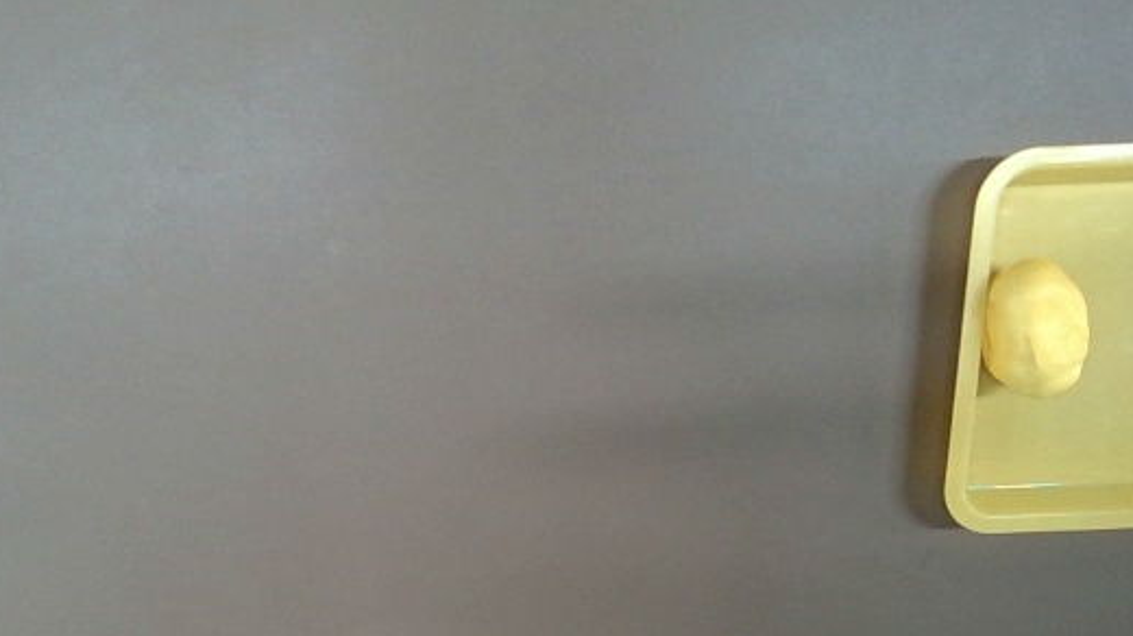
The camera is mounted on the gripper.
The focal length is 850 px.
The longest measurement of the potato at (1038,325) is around 0.089 metres.
